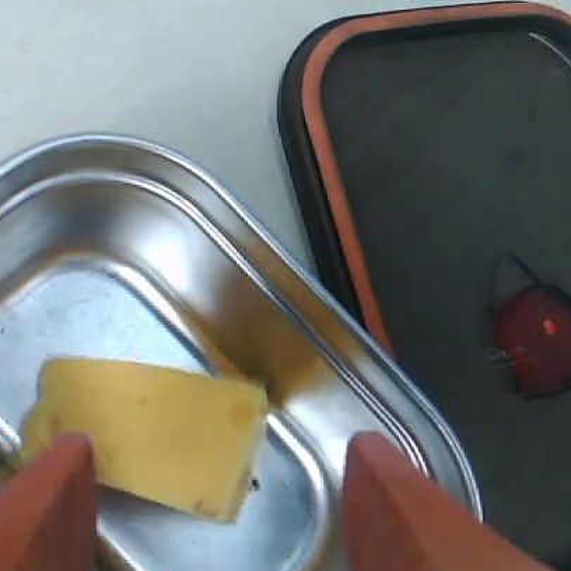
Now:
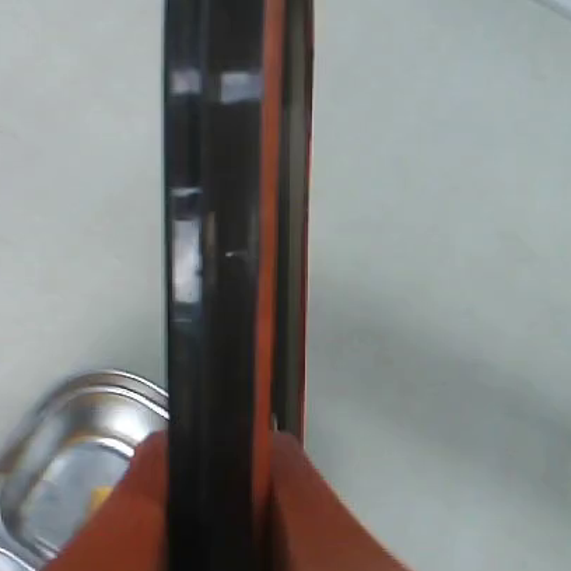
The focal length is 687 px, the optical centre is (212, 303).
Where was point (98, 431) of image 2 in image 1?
[112, 251]
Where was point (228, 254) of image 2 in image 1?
moved
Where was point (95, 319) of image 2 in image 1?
[146, 72]
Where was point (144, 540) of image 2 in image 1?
on the gripper
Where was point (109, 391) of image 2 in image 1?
[141, 185]
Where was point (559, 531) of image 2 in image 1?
out of view
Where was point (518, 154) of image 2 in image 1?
out of view
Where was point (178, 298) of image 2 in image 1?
moved
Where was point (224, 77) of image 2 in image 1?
out of view
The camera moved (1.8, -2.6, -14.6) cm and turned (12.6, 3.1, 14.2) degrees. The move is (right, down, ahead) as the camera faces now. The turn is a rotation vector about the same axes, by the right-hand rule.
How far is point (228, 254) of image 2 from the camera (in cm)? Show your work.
Same point in image 1: it moved, so can't triangulate
Depth by eye ≈ 8.1 cm
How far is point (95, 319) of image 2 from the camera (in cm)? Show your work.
Same point in image 1: (146, 72)
Lens distortion: small
Without the rotation = (146, 72) rotated by (-12.6, -3.1, -14.2) degrees = (78, 255)
Parallax in y = 255 − 319 = -64 px
Pixels from centre = 255 − 303 = -48 px
Depth = (focal length × move down − pixels from centre × move ahead) ÷ parallax = (687 × (-2.6) − (-48) × (-14.6)) ÷ (-64) = (-1786.2 − 700.8) ÷ (-64) = -2487 ÷ (-64) = 38.9 cm
